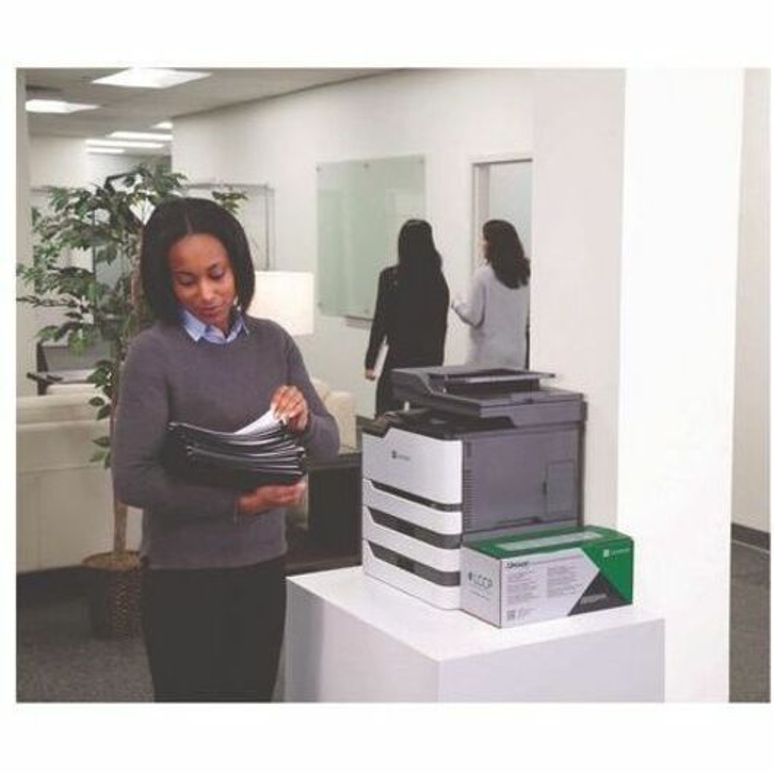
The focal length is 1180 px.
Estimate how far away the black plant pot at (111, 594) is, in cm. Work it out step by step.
Endpoints: (108, 552), (123, 637)
Physical size ≈ 26.5 cm
Size in pixels = √((123 - 108)² + (637 - 552)²) = 86 px
Distance = focal length × physical size / size in pixels = 1180 × 26.5 / 86 = 363.6 cm
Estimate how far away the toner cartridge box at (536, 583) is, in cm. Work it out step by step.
Endpoints: (459, 588), (633, 560)
Physical size ≈ 29.0 cm
Size in pixels = √((633 - 459)² + (588 - 560)²) = 176 px
Distance = focal length × physical size / size in pixels = 1180 × 29.0 / 176 = 194.4 cm
